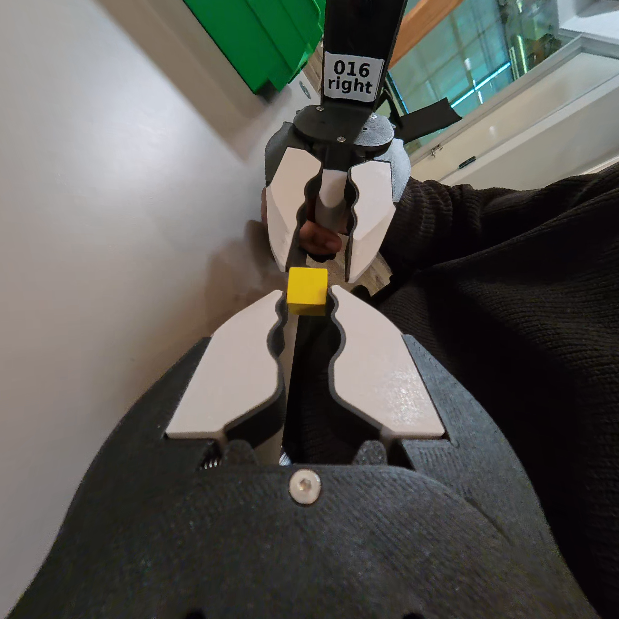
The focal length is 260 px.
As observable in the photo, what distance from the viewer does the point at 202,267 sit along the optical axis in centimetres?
16.3

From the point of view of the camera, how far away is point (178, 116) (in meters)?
0.196

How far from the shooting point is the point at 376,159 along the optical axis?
17.7 centimetres

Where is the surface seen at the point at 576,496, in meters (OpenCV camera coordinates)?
(0.160, 0.112, 0.155)

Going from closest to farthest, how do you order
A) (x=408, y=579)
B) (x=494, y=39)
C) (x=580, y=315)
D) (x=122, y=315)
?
(x=408, y=579), (x=122, y=315), (x=580, y=315), (x=494, y=39)

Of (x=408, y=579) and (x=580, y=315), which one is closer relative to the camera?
(x=408, y=579)

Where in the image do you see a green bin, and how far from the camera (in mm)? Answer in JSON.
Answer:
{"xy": [268, 40], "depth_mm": 271}

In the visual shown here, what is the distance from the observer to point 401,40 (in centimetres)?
206.0

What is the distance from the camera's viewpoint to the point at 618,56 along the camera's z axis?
223.5cm

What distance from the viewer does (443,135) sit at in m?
3.331

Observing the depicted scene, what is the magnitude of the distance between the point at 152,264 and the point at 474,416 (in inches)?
6.07

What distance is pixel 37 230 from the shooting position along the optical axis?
0.106 metres

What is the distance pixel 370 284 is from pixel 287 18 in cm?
208.7

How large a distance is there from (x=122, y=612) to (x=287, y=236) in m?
0.134

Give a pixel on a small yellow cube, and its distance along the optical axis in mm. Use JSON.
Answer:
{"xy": [307, 284], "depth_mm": 133}

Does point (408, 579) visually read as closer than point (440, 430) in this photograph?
Yes

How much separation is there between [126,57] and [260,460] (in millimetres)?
277

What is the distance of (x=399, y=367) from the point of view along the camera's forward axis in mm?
80

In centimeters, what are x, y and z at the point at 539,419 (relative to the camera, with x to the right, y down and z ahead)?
(16.3, 7.8, 18.4)
